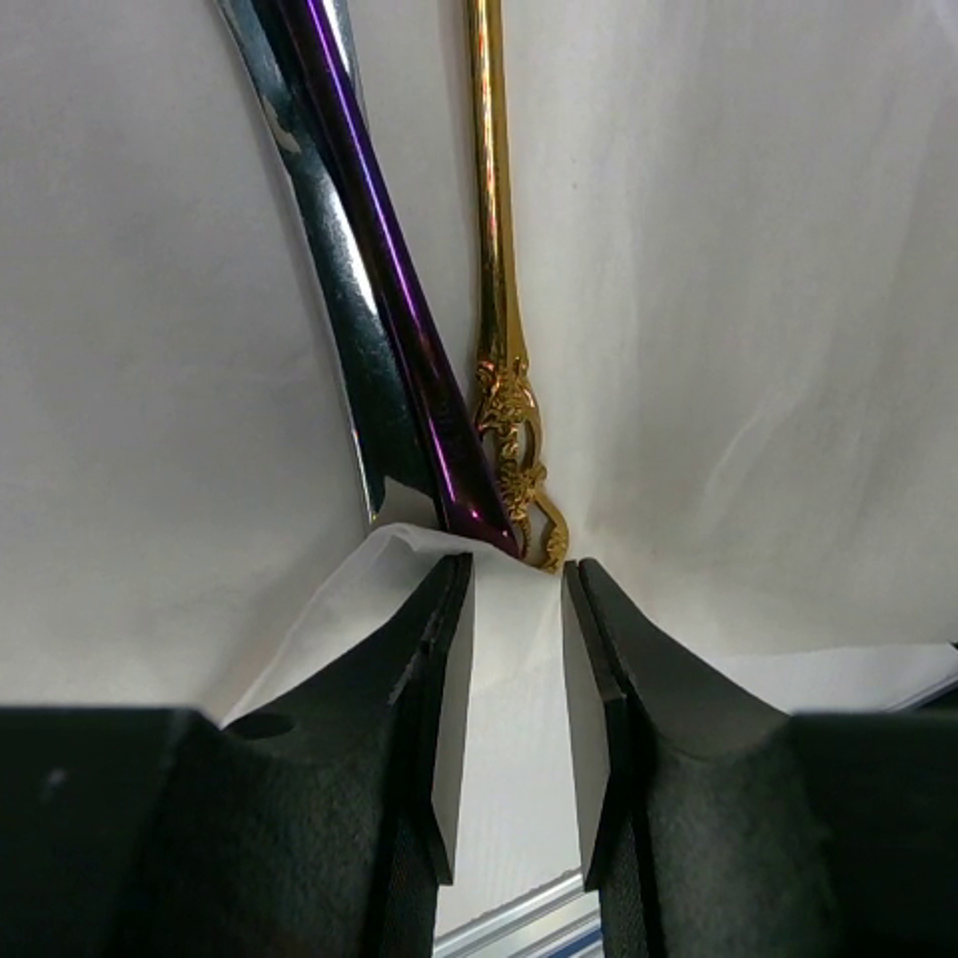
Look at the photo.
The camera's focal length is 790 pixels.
Q1. Would pushing the silver spoon at (322, 262) toward the gold spoon at (487, 240) send it rightward in this image? Answer in JSON.
A1. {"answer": "yes"}

Q2. To tow the silver spoon at (322, 262) over to the gold spoon at (487, 240), which way should the robot drag it, right or left? Answer in JSON.
A2. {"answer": "right"}

